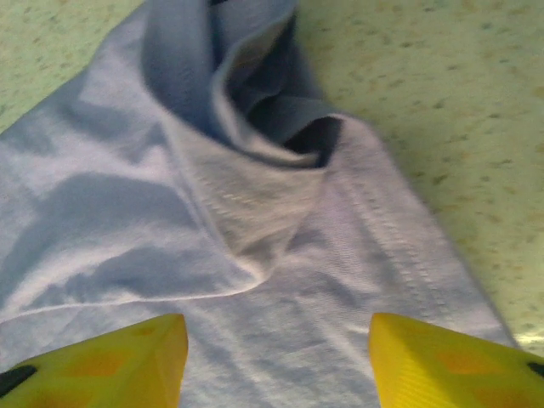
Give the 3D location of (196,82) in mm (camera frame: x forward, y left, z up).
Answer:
(119, 27, 45)

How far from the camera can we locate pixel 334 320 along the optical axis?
138mm

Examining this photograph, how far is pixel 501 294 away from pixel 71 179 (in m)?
0.212

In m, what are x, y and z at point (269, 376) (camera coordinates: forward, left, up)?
(0.155, 0.002, -0.079)

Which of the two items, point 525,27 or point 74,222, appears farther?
point 74,222

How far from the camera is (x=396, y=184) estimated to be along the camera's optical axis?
0.122m

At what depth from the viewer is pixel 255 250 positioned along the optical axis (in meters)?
0.125

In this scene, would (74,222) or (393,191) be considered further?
(74,222)

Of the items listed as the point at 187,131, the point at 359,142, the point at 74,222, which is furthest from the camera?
the point at 74,222

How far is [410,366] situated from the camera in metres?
0.068

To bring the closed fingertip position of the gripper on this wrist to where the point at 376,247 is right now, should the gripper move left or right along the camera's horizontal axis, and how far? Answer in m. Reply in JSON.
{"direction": "right", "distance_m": 0.038}

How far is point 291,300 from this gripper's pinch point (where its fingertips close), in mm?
53

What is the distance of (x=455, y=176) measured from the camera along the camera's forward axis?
0.115 meters

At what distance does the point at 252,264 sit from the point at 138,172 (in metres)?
0.083

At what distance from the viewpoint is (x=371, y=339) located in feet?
0.307

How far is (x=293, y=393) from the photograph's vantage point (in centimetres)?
15.1

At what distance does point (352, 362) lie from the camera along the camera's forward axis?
0.453 ft

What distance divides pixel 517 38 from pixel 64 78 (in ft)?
0.674

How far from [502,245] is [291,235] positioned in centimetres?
7.4

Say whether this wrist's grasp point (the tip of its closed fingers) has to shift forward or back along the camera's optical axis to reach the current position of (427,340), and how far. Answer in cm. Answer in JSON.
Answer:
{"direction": "back", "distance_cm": 2.0}

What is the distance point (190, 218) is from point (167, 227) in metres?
0.015

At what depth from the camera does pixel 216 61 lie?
11.9 cm

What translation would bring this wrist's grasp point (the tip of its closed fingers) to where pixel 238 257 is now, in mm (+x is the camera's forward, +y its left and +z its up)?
(28, 14, 16)

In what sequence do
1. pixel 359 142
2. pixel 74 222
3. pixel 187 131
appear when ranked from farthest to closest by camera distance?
pixel 74 222 > pixel 359 142 > pixel 187 131

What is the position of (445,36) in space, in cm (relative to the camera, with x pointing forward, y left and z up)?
(11.0, -5.8, 5.7)

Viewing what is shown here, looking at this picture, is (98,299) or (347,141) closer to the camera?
(347,141)

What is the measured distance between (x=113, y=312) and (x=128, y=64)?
13.4 cm
